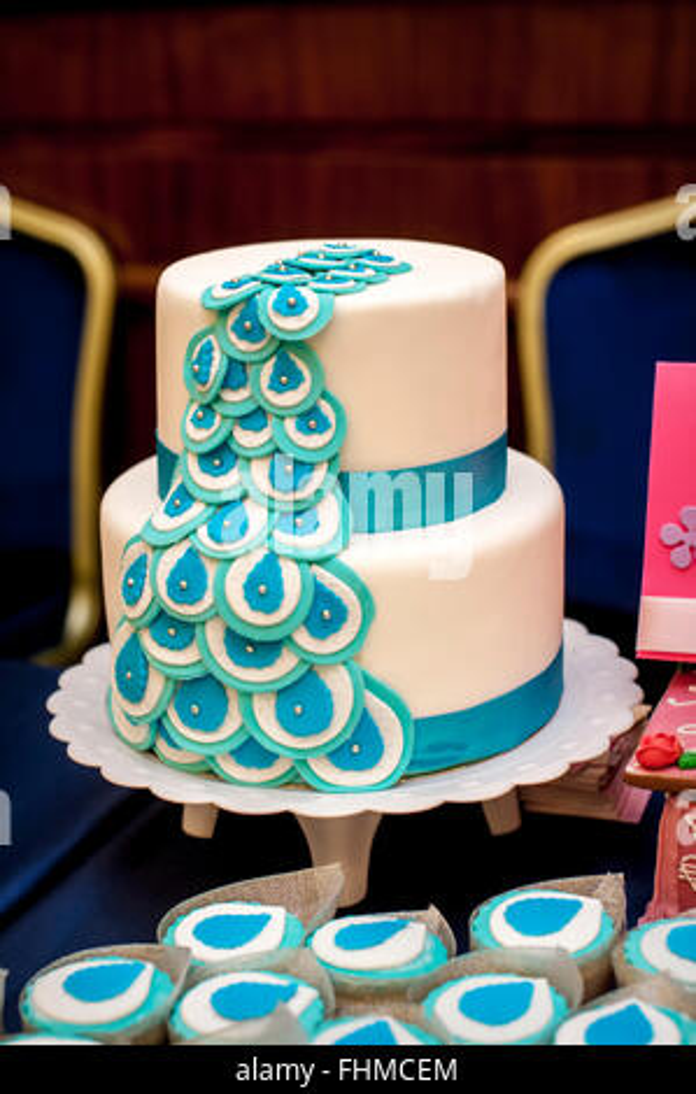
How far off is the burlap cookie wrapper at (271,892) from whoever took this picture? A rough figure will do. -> About 1103 mm.
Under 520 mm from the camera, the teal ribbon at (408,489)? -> No.
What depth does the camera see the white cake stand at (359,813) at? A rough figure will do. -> About 1175 mm.
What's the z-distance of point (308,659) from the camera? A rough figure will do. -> About 1165 mm.
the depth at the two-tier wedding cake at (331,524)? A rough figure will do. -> About 1161 mm.
